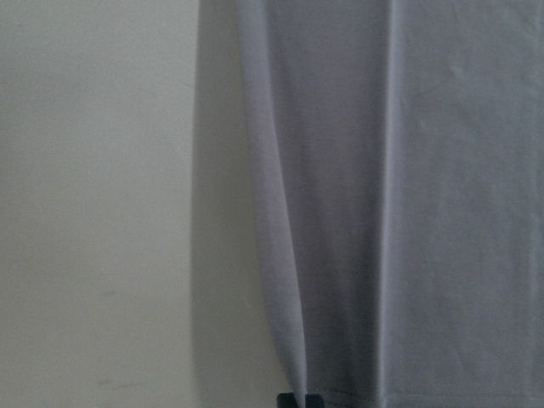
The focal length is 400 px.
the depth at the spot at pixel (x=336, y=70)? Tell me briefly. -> Close to 215 mm.
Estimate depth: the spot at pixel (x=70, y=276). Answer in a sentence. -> It's 181 mm away.
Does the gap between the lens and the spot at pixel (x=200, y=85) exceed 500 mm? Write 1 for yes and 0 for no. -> 0
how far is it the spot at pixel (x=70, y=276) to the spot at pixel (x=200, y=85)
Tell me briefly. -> roughly 111 mm
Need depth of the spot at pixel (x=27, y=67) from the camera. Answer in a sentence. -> Its depth is about 188 mm.
